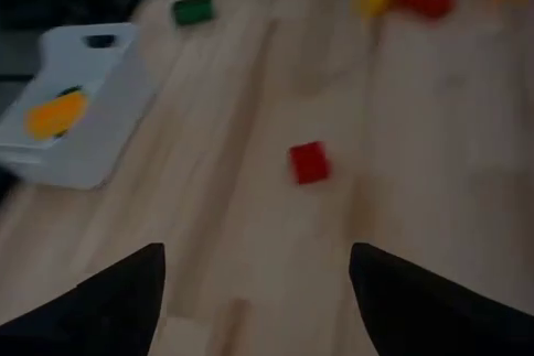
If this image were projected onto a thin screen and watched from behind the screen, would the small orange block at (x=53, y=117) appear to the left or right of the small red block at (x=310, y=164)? right
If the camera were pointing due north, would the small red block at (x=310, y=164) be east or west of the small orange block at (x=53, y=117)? east
